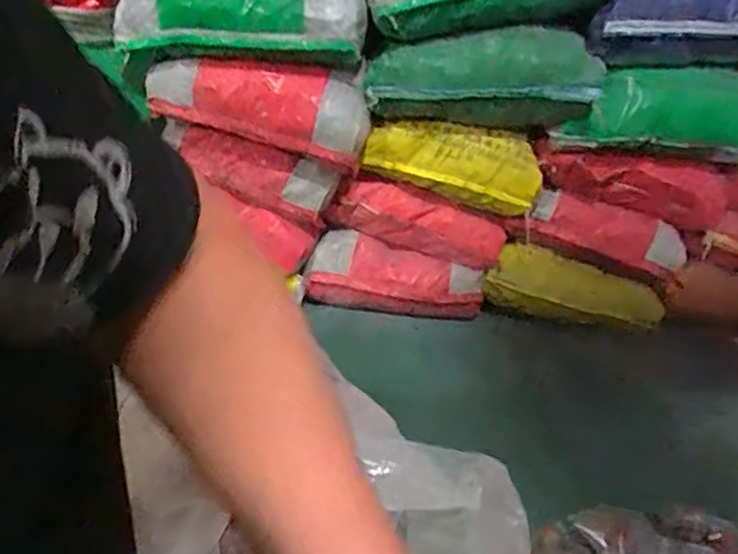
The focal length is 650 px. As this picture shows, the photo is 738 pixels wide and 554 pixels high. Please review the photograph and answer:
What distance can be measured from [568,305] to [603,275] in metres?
0.093

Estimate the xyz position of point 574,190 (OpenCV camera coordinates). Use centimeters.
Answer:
(35.7, -15.1, 113.8)

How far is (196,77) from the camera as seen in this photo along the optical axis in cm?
99.5

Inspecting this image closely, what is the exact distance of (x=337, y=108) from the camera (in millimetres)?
980

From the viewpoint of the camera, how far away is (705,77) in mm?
1121

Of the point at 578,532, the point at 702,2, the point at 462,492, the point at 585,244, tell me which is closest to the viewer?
the point at 462,492

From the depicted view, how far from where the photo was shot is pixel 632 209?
3.828 feet

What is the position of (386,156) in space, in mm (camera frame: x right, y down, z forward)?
(30, -204, 1111)

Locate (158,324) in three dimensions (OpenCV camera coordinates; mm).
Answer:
(-102, 23, 316)

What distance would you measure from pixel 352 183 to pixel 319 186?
0.077m

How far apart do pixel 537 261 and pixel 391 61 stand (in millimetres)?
463

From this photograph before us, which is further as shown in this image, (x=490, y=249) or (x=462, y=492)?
(x=490, y=249)

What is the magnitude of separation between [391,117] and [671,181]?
0.509m

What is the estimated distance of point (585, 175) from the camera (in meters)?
1.101

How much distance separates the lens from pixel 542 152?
1088 millimetres

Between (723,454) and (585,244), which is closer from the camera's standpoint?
(723,454)

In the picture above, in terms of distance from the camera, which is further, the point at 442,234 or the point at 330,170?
the point at 442,234

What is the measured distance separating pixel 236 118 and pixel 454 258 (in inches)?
18.58

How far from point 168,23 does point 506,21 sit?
1.569 feet

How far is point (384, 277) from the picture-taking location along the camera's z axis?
123.1cm

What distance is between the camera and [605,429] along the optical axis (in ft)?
3.622

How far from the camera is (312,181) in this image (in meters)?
1.102

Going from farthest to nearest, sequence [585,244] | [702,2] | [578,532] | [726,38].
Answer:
[585,244] → [726,38] → [702,2] → [578,532]
